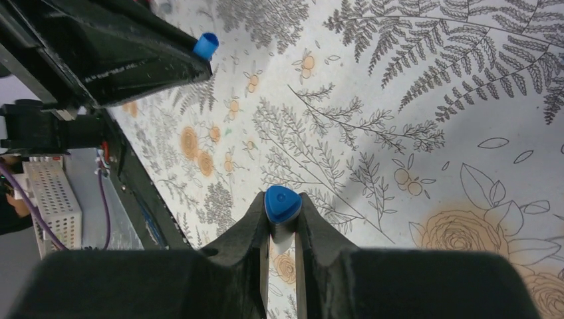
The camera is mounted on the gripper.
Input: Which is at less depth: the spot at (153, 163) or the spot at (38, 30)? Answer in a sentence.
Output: Of the spot at (153, 163) and the spot at (38, 30), the shallower in depth is the spot at (38, 30).
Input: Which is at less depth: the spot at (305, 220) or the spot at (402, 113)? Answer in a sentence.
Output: Of the spot at (305, 220) and the spot at (402, 113), the shallower in depth is the spot at (305, 220).
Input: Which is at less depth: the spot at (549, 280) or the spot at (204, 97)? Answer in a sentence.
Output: Of the spot at (549, 280) and the spot at (204, 97), the shallower in depth is the spot at (549, 280).
